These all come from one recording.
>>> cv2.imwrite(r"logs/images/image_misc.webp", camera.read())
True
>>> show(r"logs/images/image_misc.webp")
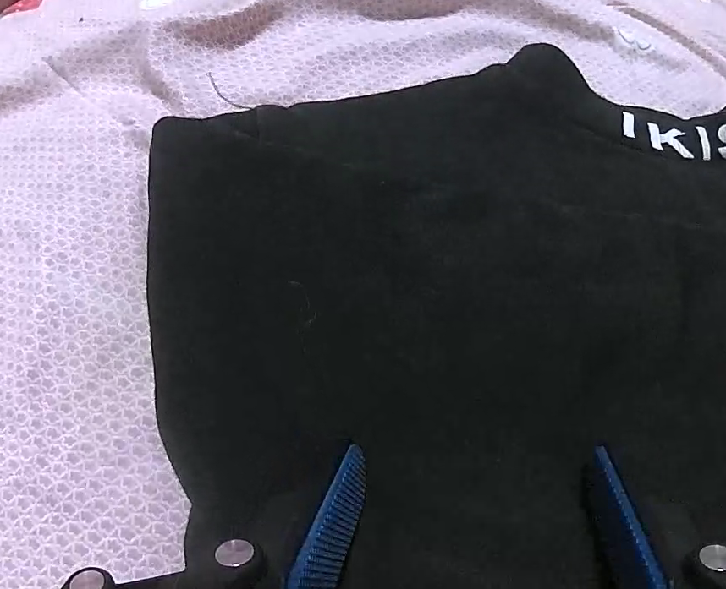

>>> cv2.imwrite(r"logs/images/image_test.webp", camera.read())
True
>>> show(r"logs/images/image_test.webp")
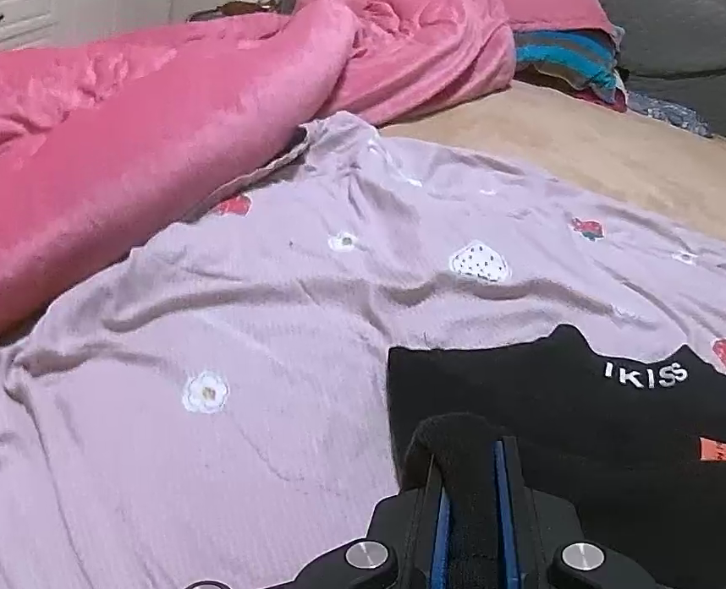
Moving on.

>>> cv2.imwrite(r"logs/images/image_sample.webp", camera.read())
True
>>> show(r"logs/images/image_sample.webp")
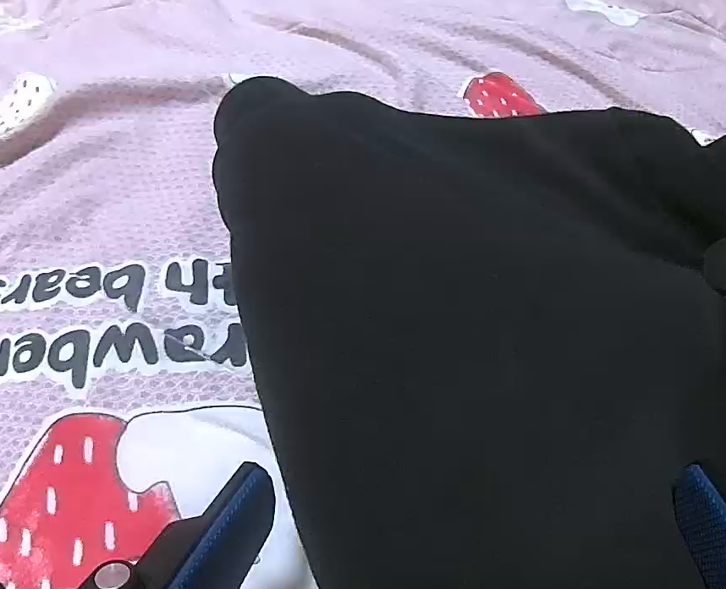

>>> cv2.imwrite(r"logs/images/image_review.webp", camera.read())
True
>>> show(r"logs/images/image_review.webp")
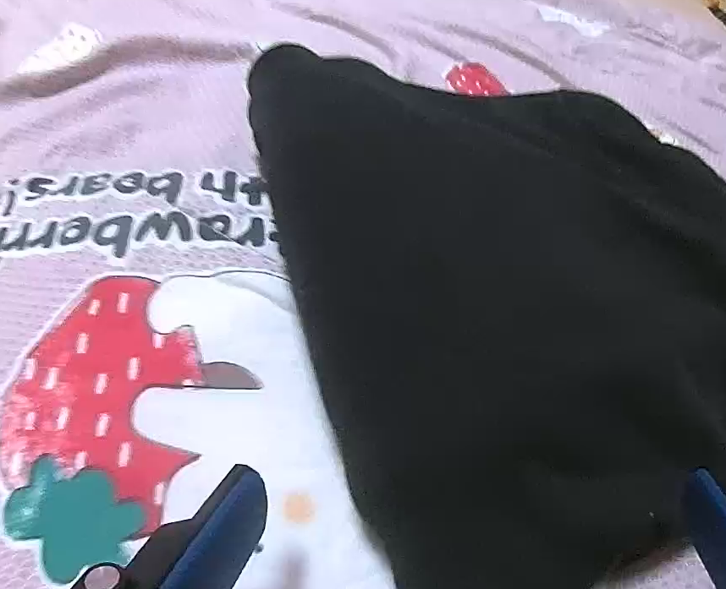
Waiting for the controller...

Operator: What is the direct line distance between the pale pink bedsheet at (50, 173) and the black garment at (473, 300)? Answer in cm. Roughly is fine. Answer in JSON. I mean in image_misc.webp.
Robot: {"answer_cm": 16}
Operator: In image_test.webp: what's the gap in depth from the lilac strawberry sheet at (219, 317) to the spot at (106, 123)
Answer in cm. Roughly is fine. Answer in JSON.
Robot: {"answer_cm": 12}
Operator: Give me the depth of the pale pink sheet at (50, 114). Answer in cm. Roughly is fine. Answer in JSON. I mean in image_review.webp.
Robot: {"answer_cm": 25}
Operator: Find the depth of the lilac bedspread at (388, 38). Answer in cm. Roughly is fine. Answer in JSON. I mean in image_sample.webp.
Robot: {"answer_cm": 30}
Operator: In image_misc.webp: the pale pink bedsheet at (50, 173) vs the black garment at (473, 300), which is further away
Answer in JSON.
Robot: {"answer": "pale pink bedsheet"}
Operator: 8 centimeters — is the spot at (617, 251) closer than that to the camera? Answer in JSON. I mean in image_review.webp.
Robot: {"answer": false}
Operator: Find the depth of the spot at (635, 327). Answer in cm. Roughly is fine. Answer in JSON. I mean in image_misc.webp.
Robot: {"answer_cm": 13}
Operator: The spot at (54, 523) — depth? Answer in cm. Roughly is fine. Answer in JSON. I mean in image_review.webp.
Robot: {"answer_cm": 14}
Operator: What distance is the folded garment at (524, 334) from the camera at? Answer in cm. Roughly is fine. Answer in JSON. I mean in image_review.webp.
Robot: {"answer_cm": 14}
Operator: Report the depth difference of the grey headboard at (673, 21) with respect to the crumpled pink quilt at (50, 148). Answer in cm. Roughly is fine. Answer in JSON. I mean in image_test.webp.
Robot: {"answer_cm": 109}
